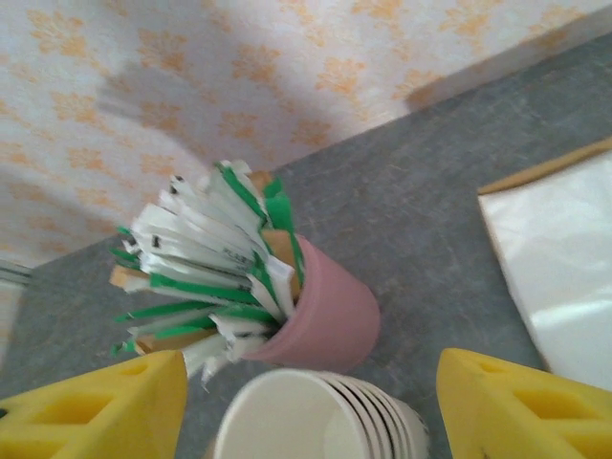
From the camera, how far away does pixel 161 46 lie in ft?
1.231

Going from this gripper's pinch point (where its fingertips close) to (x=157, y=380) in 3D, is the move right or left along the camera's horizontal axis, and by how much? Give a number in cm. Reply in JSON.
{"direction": "left", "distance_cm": 3.2}

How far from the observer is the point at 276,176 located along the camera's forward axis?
1.792ft

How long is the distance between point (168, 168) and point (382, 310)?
36.2 cm

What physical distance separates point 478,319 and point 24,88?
531 millimetres

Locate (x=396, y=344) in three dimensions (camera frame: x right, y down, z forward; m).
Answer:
(0.086, 0.117, 0.370)

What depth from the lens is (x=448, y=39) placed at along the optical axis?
0.390 metres

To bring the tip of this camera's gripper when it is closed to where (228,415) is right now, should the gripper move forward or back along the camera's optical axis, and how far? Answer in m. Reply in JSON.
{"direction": "forward", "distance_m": 0.115}

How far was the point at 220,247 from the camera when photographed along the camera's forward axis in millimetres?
293

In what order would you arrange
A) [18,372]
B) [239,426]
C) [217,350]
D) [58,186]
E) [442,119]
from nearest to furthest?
[239,426], [217,350], [442,119], [58,186], [18,372]

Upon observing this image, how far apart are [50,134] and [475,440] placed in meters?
0.557

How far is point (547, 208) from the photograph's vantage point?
311 millimetres

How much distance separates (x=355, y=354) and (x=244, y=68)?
1.046 feet

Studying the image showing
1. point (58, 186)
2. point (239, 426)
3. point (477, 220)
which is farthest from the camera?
point (58, 186)

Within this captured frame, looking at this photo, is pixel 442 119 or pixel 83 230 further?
pixel 83 230

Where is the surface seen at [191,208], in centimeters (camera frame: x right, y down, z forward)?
(-8.9, -1.3, 28.2)

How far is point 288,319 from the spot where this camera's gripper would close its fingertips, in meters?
0.174

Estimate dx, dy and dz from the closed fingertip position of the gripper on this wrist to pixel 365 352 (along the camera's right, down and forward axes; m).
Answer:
(0.056, 0.091, 0.281)

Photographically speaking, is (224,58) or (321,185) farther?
(321,185)

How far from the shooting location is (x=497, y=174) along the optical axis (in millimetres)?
388

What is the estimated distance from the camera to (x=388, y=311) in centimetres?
38.7

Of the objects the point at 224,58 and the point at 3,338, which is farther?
the point at 3,338

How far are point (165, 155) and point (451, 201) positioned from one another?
1.238 ft

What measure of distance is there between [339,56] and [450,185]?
18.4cm

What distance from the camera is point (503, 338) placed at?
328mm

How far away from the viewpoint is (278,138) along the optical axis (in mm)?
500

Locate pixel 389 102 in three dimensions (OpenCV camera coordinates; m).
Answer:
(0.098, -0.152, 0.459)
